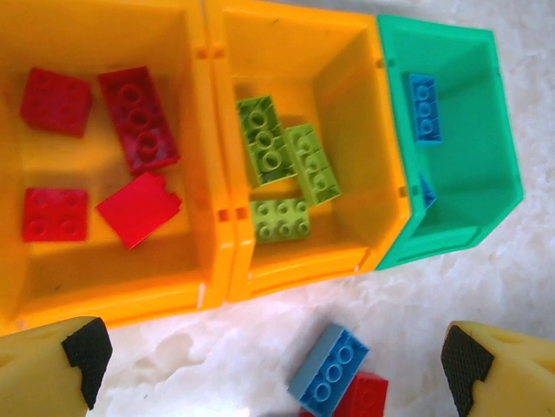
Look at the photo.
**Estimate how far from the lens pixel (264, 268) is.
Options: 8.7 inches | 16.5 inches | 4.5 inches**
8.7 inches

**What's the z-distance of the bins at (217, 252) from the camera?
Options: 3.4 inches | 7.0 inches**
7.0 inches

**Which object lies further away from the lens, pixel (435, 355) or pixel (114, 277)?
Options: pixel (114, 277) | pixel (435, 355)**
pixel (435, 355)

